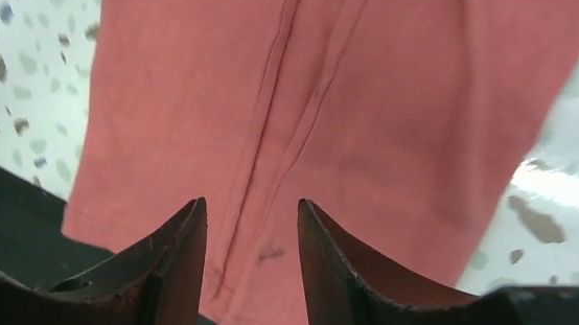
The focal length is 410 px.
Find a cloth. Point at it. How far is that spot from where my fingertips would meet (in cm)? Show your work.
Where the fingertips would meet: pixel (251, 209), depth ≈ 14.9 cm
Cloth: pixel (366, 60), depth ≈ 21.0 cm
Ahead = object depth - fingertip depth = 21.0 - 14.9 = 6.1 cm
Right of the fingertips ≈ 5.8 cm
Down from the fingertips ≈ -6.9 cm
Total distance = sqrt(ahead^2 + right^2 + down^2) = sqrt(6.1^2 + 5.8^2 + (-6.9)^2) = 10.9 cm
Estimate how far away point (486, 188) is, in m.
0.20
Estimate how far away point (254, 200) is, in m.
0.26
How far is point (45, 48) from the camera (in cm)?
30.1
